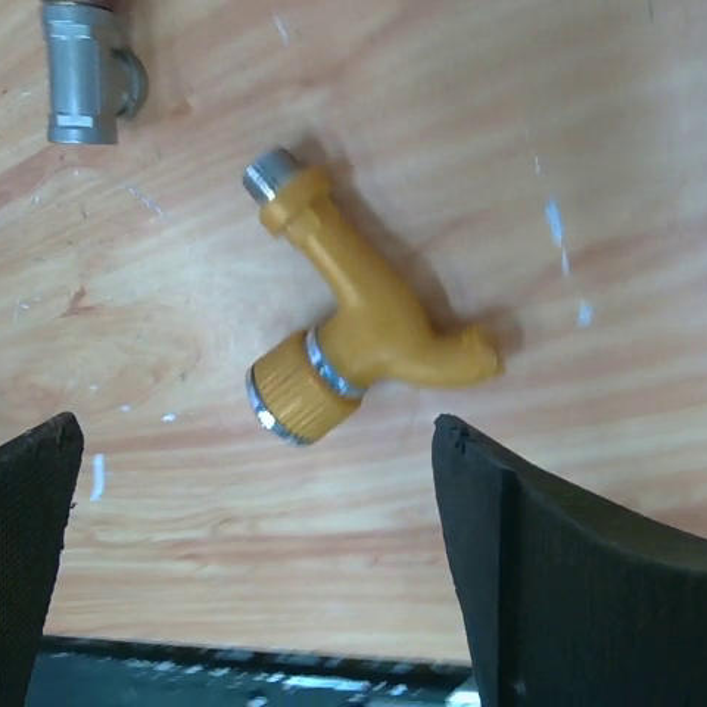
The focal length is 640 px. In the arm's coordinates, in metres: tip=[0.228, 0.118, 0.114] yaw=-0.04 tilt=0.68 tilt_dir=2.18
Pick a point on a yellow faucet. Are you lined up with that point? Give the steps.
Yellow faucet: at (379, 342)
Spot straight below the gripper: (371, 335)
Error right in the picture ≈ 0.002 m
Error up in the picture ≈ -0.002 m
Picture right, in the arm's axes = (cos(yaw), sin(yaw)) = (cos(-0.04), sin(-0.04)) = (0.999, -0.040)
Picture up, in the arm's axes = (-sin(yaw), cos(yaw)) = (0.040, 0.999)
Move = error right × picture right + error up × picture up = 0.002 × (0.999, -0.040) + (-0.002) × (0.040, 0.999) = (0.002, -0.002) m
Goal = tip + move = (0.228, 0.118) + (0.002, -0.002) = (0.230, 0.116) m
Length of the move = √(0.002² + (-0.002)²) = 0.003 m
Lined up (within 0.02 m)? 0.003 < 0.02, so yes
